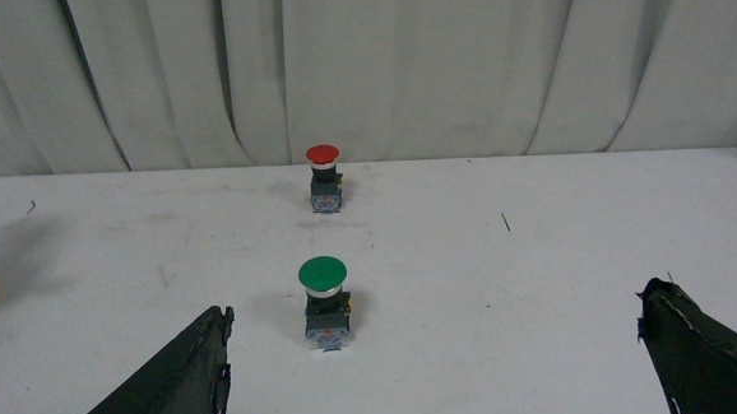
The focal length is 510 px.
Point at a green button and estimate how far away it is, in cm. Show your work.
Location: (320, 274)
Endpoints: (299, 273), (346, 273)
Span in the image = 346 - 299 = 47 px
True span ≈ 3.7 cm
Depth = focal length * true span / span in the image = 510 * 3.7 / 47 = 40.1 cm
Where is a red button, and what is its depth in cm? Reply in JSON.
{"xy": [320, 156], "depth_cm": 57.7}
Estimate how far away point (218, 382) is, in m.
0.094
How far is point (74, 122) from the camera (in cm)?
65.4
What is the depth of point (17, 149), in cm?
68.6
